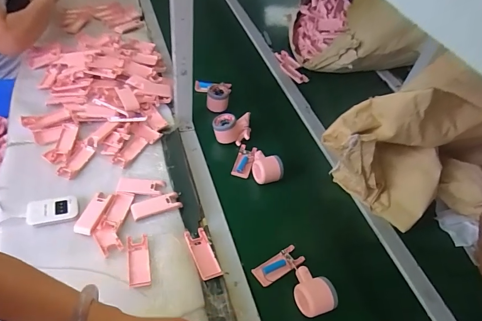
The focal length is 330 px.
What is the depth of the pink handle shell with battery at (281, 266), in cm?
62.7
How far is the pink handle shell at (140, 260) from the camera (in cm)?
60.2
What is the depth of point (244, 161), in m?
0.77
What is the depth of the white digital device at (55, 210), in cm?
66.1
